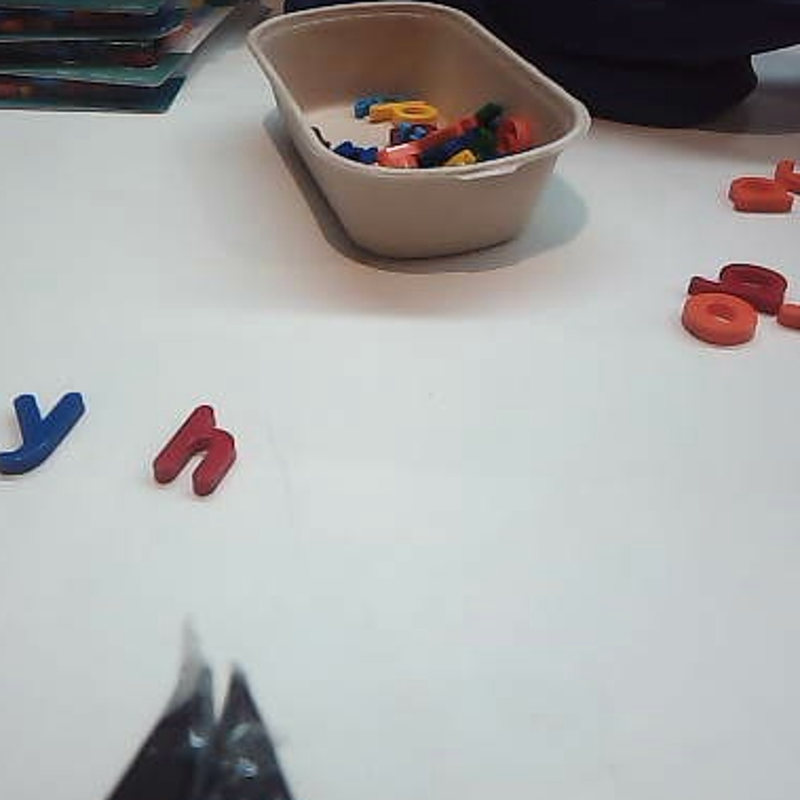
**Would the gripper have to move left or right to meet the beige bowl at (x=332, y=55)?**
right

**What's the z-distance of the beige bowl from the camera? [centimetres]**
around 50.0 centimetres

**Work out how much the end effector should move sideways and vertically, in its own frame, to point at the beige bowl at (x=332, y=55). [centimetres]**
1.4 centimetres right; 6.1 centimetres down

